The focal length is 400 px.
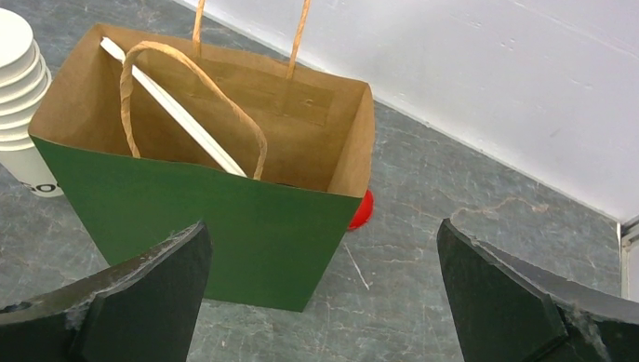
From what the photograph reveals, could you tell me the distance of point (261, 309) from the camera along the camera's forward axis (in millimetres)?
472

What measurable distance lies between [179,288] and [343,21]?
64.5 centimetres

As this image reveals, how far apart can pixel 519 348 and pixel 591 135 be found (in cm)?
65.8

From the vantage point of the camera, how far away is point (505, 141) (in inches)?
27.15

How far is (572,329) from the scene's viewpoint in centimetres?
6.7

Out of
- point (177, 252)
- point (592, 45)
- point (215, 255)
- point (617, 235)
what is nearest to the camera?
point (177, 252)

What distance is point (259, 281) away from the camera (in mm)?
404

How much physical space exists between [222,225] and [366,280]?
266 mm

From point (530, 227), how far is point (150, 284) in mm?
646

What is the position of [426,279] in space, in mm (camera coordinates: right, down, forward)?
(144, 133, 536)

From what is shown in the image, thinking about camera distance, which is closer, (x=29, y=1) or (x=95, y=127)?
(x=95, y=127)

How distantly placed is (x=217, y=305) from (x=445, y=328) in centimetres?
28.4

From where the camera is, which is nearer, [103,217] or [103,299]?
[103,299]

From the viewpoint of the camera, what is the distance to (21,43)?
35.8 cm

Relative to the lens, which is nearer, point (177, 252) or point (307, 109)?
point (177, 252)

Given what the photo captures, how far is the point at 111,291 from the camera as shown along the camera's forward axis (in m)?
0.084

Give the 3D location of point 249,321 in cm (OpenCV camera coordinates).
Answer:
(-8.0, 16.2, 46.2)

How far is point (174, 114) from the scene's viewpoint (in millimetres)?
327

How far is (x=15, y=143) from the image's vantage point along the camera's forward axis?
406 mm

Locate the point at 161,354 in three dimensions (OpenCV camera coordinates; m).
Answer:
(-0.042, 0.046, 0.105)

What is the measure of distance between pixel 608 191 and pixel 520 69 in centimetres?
27.0

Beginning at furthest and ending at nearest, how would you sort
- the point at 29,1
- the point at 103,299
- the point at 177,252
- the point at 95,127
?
the point at 29,1 > the point at 95,127 > the point at 177,252 > the point at 103,299

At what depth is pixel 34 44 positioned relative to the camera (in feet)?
1.208
